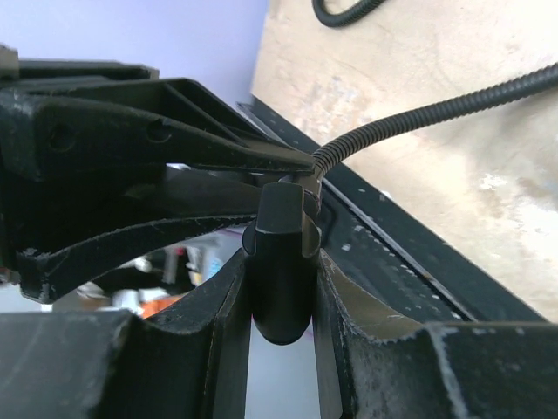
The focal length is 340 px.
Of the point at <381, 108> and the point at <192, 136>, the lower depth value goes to the point at <192, 136>.
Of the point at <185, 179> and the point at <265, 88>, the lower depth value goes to the point at <185, 179>.
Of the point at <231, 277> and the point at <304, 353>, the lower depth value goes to the point at <231, 277>.
